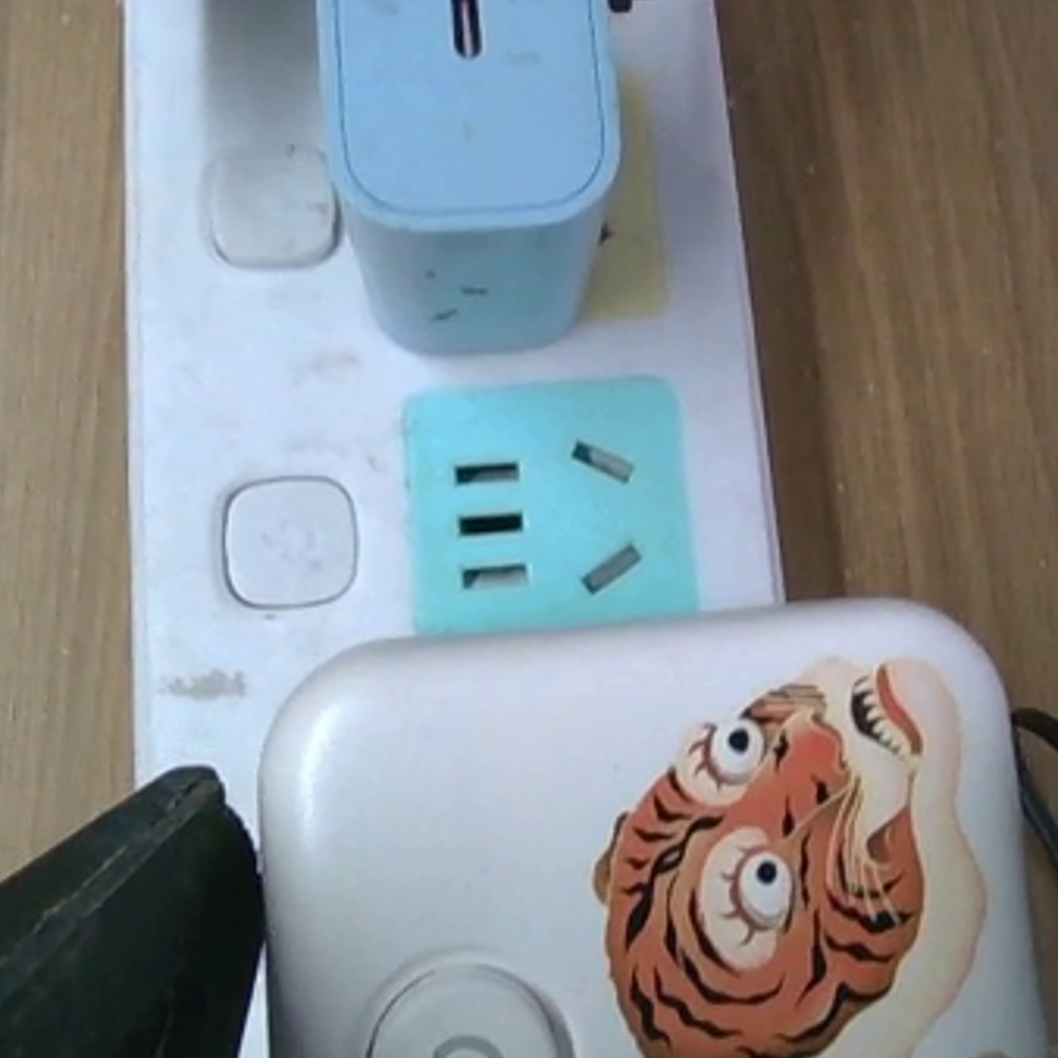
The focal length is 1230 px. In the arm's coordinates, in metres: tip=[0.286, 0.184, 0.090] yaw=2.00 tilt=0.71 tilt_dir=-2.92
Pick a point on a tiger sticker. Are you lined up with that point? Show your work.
Tiger sticker: pixel (655, 878)
Where the gripper would land if lowered straight down: (665, 833)
Error right in the image ≈ -0.002 m
Error up in the image ≈ -0.002 m
Image right, in the arm's axes = (cos(yaw), sin(yaw)) = (cos(2.00), sin(2.00)) = (-0.416, 0.909)
Image up, in the arm's axes = (-sin(yaw), cos(yaw)) = (-0.909, -0.416)
Move = error right × image right + error up × image up = -0.002 × (-0.416, 0.909) + (-0.002) × (-0.909, -0.416) = (0.003, -0.001) m
New position = tip + move = (0.286, 0.184) + (0.003, -0.001) = (0.289, 0.183) m
Length of the move = √(0.003² + (-0.001)²) = 0.003 m
Lined up (within 0.02 m)? 0.003 < 0.02, so yes
